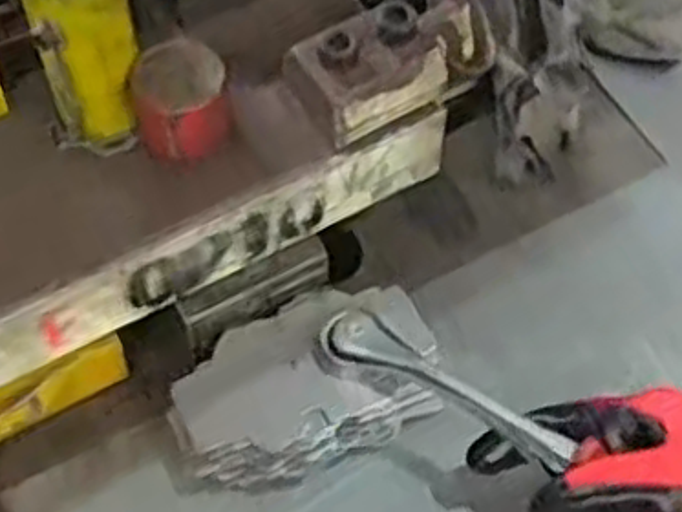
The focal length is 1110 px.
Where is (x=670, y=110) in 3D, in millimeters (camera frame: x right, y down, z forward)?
(201, -89, 677)

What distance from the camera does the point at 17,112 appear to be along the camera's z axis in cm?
50.4

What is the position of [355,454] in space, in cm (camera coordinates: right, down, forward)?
(0.7, 9.9, 55.3)

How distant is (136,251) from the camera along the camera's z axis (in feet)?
1.565

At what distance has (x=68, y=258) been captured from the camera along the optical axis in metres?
0.471

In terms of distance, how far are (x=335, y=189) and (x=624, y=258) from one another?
0.658 ft

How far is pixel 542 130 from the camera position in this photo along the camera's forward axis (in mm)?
660

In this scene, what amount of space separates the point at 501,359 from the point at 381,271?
0.283ft

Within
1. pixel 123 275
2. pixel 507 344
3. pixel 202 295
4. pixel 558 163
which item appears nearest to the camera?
pixel 123 275

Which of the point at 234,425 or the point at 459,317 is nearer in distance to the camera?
the point at 234,425

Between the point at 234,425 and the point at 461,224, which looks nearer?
the point at 234,425

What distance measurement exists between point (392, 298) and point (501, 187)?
0.134m

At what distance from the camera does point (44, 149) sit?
1.628 ft

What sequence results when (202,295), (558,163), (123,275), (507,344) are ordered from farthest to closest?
(558,163)
(507,344)
(202,295)
(123,275)

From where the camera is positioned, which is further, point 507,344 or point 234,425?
point 507,344

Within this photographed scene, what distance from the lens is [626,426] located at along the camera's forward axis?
46.3 cm

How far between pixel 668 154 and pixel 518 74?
0.335 feet

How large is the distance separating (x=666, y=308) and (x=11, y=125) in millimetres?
356

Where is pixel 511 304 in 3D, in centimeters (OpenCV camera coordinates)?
(9.4, 2.7, 60.9)

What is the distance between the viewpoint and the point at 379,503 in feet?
1.782

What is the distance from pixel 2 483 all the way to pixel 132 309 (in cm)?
12.7

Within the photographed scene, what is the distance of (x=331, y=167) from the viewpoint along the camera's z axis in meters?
0.500

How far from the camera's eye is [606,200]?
0.648 meters
